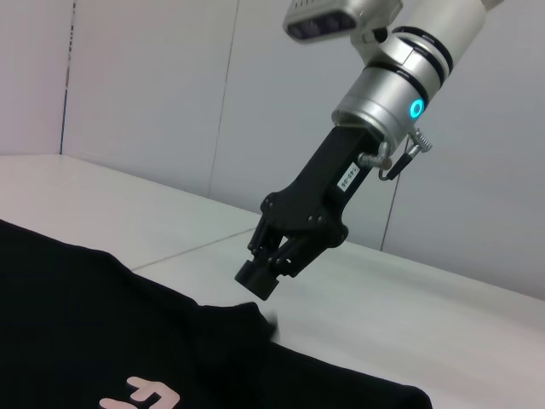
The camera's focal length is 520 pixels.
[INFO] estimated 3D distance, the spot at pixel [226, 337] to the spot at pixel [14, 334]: 181 mm.
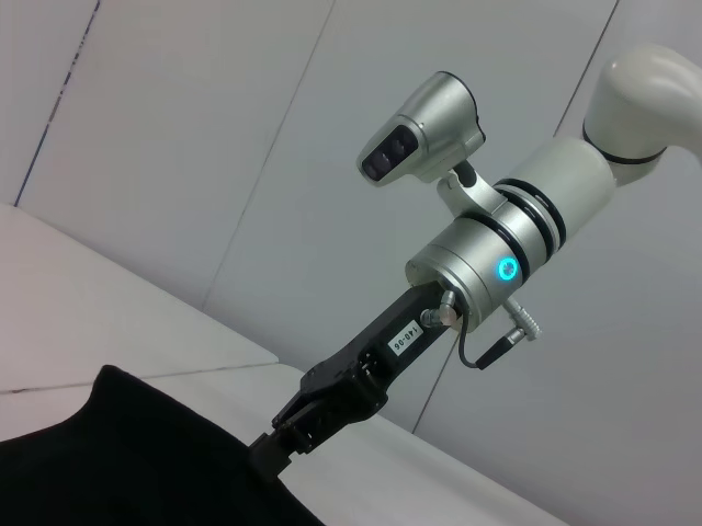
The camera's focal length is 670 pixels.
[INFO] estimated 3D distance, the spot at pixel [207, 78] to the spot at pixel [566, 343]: 635 mm.
